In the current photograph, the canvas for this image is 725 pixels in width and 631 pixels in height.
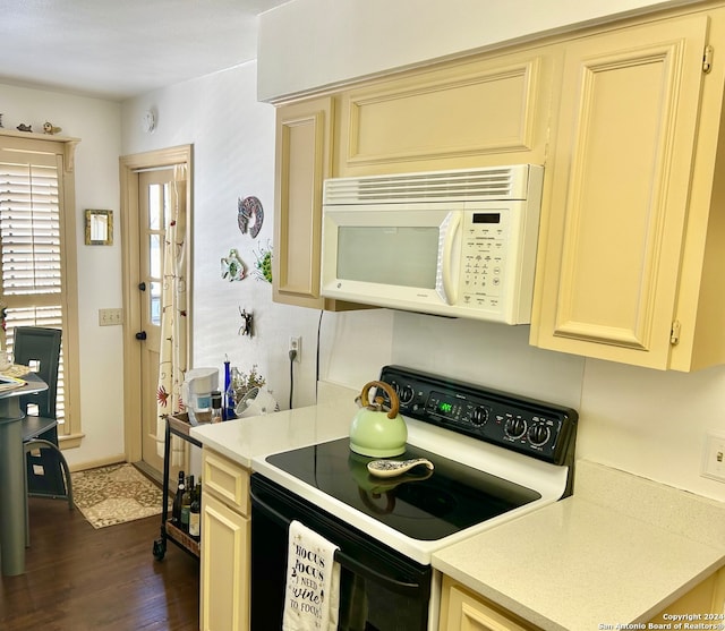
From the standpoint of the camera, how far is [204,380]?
274 cm

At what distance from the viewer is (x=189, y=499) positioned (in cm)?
292

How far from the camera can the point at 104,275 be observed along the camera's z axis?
399 cm

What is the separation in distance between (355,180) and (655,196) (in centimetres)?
85

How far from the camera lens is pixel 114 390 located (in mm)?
4102

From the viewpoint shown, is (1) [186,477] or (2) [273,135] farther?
(1) [186,477]

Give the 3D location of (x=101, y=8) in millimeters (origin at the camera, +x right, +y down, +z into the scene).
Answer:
(-951, -1118, 2201)

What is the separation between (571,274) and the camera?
1372 millimetres

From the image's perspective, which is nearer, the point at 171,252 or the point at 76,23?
the point at 76,23

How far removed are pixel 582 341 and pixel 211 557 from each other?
1503 mm

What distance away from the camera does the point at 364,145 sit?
1865 millimetres

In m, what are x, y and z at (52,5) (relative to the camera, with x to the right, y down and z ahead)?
(-1.12, -1.12, 2.18)

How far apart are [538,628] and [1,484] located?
2.58m

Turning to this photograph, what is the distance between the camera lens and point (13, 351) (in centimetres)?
351

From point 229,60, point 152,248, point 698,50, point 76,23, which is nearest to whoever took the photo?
point 698,50

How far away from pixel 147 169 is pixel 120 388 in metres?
1.48

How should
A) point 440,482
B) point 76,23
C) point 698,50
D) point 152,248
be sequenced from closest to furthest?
1. point 698,50
2. point 440,482
3. point 76,23
4. point 152,248

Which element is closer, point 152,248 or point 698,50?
point 698,50

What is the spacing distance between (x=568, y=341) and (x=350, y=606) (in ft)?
2.78

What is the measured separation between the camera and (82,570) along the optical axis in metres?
2.86

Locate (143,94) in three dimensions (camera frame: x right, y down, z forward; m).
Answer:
(-1.34, -1.35, 3.69)

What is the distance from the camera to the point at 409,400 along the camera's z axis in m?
2.04

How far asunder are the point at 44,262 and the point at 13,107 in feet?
3.00
